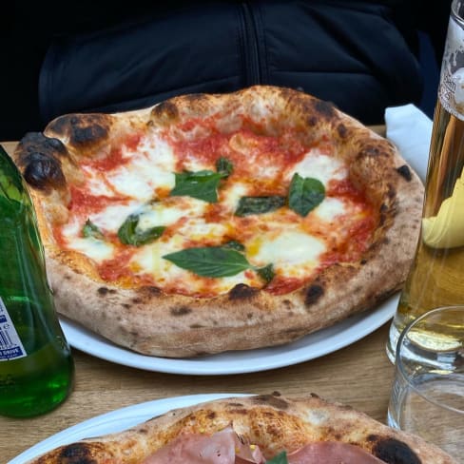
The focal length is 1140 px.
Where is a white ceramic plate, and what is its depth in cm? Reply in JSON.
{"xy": [238, 357], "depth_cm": 76.1}
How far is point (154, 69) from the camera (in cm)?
109.7
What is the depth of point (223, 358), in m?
0.761
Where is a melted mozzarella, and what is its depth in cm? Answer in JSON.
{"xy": [287, 252], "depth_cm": 84.9}
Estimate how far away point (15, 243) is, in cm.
71.2
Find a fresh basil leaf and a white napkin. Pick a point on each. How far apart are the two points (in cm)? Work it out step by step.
Fresh basil leaf: pixel (210, 261), depth: about 82.7 cm
White napkin: pixel (410, 135), depth: about 94.0 cm
Gap across the image: about 19.2 cm
Depth gap = 94.0 - 82.7 = 11.3 cm
Total distance = sqrt(gap across the image^2 + depth gap^2) = sqrt(19.2^2 + 11.3^2) = 22.3 cm
